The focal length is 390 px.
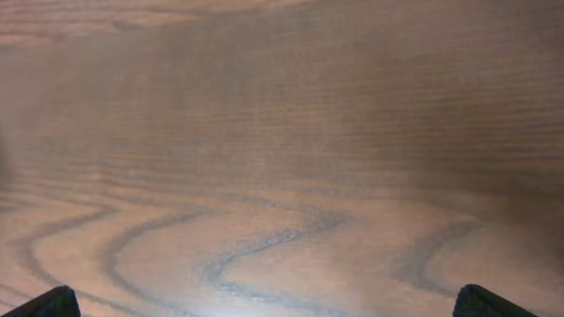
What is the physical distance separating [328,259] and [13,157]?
1.074 feet

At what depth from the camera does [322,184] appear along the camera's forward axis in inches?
10.86

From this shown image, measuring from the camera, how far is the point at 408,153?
0.872 feet

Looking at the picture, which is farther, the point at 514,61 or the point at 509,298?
the point at 514,61

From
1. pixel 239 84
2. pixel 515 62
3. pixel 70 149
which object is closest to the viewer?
pixel 515 62

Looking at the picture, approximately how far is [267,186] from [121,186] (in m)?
0.133

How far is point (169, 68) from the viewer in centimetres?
34.5

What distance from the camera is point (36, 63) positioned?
0.399 metres

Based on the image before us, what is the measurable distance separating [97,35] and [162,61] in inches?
3.66

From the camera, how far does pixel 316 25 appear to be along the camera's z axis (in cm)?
31.5

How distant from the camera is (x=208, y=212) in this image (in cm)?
29.4

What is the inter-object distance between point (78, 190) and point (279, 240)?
19.4cm

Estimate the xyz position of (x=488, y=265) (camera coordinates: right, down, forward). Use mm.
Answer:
(122, 64, 234)

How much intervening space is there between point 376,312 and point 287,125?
5.68 inches

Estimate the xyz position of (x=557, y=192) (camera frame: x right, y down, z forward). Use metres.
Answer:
(0.162, 0.020, 0.235)

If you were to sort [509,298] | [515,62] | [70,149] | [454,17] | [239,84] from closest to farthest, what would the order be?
[509,298], [515,62], [454,17], [239,84], [70,149]

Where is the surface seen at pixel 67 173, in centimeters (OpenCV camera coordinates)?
(-19.8, 1.4, 34.5)

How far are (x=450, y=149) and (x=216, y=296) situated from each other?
0.190 m

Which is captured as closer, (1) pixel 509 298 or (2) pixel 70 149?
(1) pixel 509 298

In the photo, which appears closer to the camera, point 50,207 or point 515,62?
point 515,62

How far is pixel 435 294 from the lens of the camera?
0.236m

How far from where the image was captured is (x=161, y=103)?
337 millimetres

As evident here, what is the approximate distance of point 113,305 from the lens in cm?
29.4
